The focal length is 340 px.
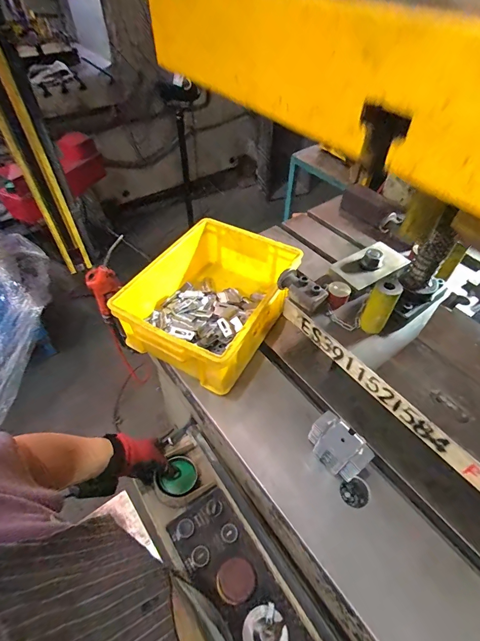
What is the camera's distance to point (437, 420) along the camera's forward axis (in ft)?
1.600

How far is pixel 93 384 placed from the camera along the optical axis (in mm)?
1770

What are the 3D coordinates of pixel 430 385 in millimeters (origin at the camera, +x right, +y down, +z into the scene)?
(293, 100, 521)

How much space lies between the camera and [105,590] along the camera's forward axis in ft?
0.807

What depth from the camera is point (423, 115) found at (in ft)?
0.723

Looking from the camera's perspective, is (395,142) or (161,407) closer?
(395,142)

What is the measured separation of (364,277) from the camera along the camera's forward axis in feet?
2.108

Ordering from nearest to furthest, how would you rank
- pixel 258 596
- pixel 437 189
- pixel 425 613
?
pixel 437 189 → pixel 425 613 → pixel 258 596

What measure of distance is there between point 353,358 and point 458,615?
35.8 centimetres

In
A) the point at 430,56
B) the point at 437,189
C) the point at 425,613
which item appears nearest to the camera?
the point at 430,56

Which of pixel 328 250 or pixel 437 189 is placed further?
pixel 328 250

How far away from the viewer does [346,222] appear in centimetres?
107.7

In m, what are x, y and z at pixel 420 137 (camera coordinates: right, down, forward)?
(0.122, -0.123, 0.228)

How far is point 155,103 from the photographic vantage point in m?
1.766

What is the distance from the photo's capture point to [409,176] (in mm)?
247

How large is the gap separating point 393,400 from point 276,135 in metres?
2.579

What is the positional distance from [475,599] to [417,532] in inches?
3.58

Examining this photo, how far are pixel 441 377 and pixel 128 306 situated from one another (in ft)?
2.010

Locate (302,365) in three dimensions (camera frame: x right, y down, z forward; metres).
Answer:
(0.130, 0.094, 0.706)

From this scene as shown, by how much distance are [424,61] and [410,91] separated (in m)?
0.017

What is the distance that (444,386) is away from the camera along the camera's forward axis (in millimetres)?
521

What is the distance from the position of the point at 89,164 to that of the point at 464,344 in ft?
6.735

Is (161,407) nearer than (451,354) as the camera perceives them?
No
